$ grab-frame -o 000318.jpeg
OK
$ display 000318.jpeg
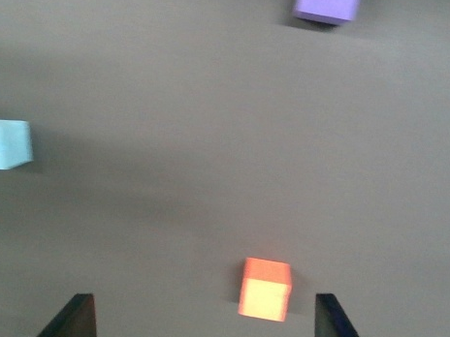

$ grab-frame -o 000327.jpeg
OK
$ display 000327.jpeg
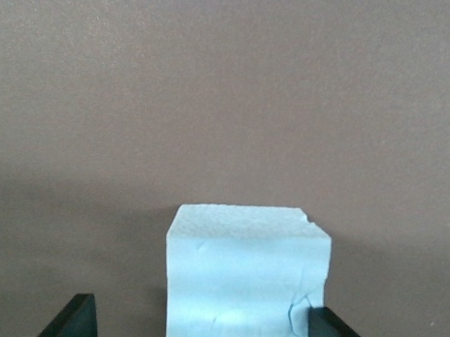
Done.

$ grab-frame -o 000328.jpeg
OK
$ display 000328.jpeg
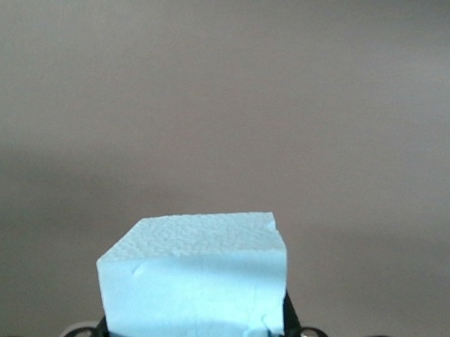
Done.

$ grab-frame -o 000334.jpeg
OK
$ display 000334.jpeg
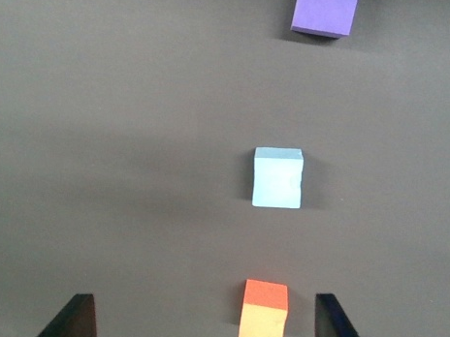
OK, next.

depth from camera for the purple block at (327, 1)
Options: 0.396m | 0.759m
0.396m
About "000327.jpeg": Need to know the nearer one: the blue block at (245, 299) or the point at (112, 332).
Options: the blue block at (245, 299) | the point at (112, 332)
the blue block at (245, 299)
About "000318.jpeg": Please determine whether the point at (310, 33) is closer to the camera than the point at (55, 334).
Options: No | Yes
No
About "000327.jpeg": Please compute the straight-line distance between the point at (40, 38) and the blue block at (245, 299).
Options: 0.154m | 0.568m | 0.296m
0.154m
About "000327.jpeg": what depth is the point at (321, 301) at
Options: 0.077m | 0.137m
0.137m
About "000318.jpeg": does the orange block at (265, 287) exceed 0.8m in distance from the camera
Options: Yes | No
No
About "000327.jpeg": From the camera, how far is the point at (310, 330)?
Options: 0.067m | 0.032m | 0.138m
0.138m
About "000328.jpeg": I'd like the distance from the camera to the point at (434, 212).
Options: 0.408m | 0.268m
0.408m
